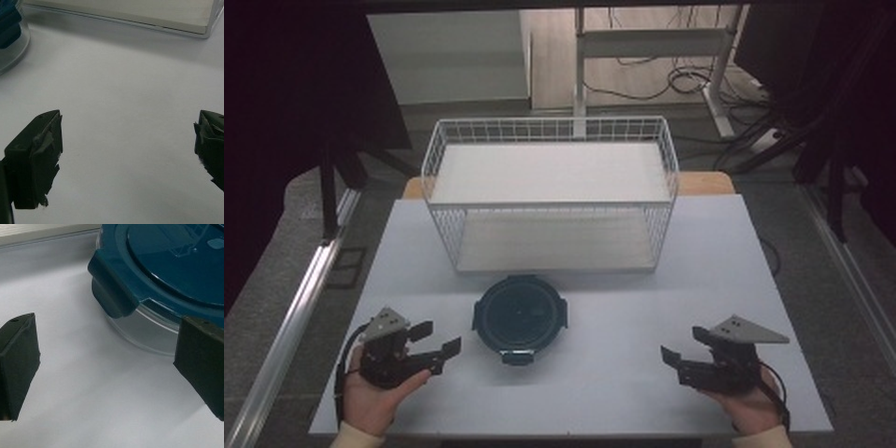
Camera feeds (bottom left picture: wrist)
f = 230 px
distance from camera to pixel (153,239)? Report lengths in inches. 6.8 inches.
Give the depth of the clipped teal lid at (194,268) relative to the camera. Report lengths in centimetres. 16.6 centimetres.
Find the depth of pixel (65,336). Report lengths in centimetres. 18.5 centimetres.
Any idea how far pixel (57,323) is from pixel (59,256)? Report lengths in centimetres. 8.6 centimetres.
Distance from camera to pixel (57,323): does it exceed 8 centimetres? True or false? True.
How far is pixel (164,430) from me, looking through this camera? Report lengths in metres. 0.167 metres.
